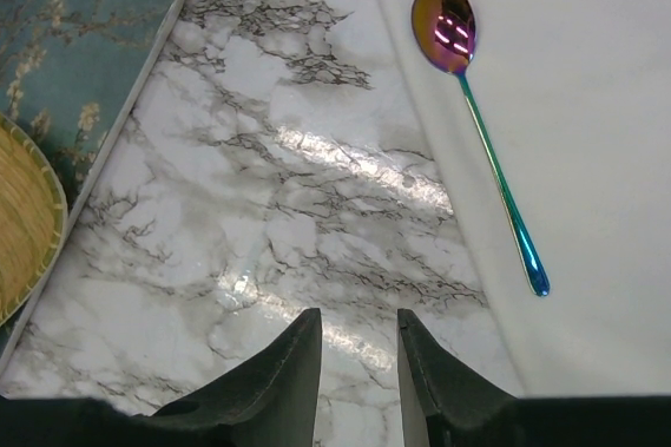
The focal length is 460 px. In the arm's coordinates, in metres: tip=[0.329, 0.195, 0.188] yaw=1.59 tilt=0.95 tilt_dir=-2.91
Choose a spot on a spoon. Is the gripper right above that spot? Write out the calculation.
Spoon: at (442, 20)
Where the gripper would land: (440, 300)
Offset right in the image ≈ 0.010 m
Offset up in the image ≈ 0.177 m
Image right, in the arm's axes = (cos(yaw), sin(yaw)) = (cos(1.59), sin(1.59)) = (-0.019, 1.000)
Image up, in the arm's axes = (-sin(yaw), cos(yaw)) = (-1.000, -0.019)
Move = offset right × image right + offset up × image up = 0.010 × (-0.019, 1.000) + 0.177 × (-1.000, -0.019) = (-0.177, 0.007) m
Target = tip + move = (0.329, 0.195) + (-0.177, 0.007) = (0.152, 0.202) m
Length of the move = √((-0.177)² + 0.007²) = 0.177 m
Lined up (within 0.02 m)? 0.177 ≥ 0.02, so no
